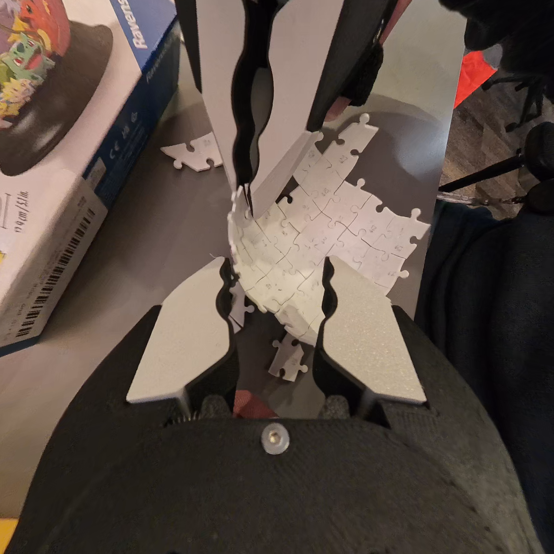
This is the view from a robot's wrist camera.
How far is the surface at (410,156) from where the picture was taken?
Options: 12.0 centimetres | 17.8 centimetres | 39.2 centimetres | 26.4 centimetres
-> 26.4 centimetres
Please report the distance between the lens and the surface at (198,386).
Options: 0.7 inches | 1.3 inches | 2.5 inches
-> 2.5 inches
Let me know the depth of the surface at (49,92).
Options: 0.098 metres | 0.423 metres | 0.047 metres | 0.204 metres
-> 0.098 metres
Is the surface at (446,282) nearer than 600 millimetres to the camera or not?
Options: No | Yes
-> Yes
